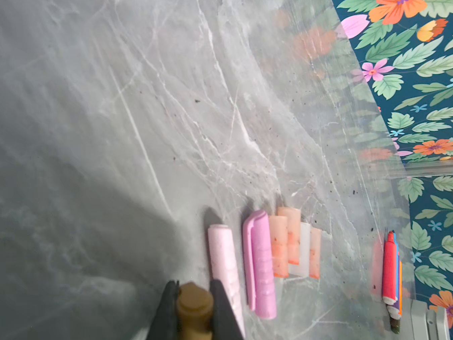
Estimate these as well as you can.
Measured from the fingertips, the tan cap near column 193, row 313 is 2.5cm away.
